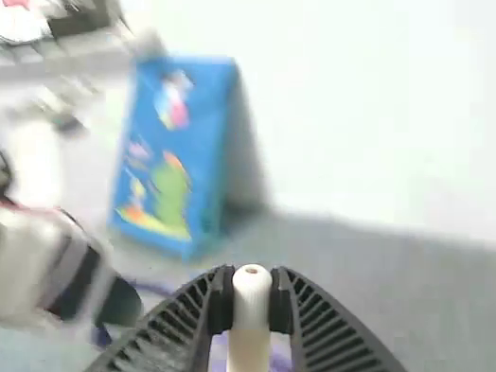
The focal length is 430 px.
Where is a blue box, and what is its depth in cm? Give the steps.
Pixel: (183, 155)
Opposite edges: (162, 247), (183, 56)
Span in the image = √((183 − 162)² + (247 − 56)²) = 192 px
Actual span ≈ 27.4 cm
Distance = focal length × actual span ÷ span in the image = 430 × 27.4 ÷ 192 = 61.4 cm
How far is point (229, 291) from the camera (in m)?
0.120
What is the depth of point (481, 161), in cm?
45.9
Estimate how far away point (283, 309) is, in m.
0.118
